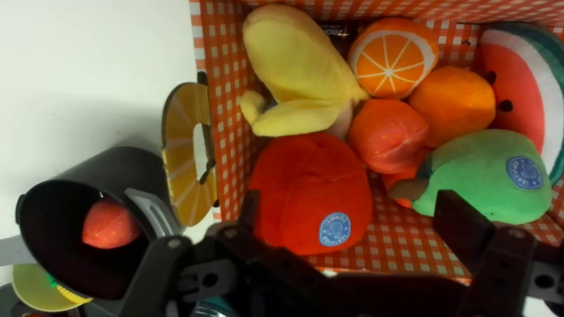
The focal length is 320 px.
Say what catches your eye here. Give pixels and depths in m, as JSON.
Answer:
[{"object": "large red round plush", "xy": [310, 194], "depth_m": 0.180}, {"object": "green pear", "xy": [489, 176], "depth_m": 0.172}, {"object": "smaller plain orange plush", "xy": [458, 105], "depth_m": 0.207}]

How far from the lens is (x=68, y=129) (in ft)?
0.99

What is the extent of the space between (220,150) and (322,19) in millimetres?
116

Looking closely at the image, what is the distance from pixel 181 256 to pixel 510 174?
0.554 feet

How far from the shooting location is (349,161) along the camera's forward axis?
0.637 ft

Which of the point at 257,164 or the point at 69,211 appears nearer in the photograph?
the point at 257,164

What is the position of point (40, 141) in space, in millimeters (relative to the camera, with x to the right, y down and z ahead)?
(-235, -17, 312)

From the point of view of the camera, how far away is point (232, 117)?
0.658 ft

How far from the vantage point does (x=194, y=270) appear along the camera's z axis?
11.0 centimetres

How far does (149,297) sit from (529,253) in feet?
0.37

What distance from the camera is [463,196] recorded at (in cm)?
17.2

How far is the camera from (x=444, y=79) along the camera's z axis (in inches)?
8.36

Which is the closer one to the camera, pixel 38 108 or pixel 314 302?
pixel 314 302

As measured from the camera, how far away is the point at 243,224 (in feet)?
0.41

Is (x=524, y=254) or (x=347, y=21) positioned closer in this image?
(x=524, y=254)

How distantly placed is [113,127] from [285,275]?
0.887 feet

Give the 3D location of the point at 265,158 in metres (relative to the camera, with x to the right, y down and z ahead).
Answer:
(-0.012, 0.000, 0.197)

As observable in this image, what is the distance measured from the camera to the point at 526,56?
7.62 inches
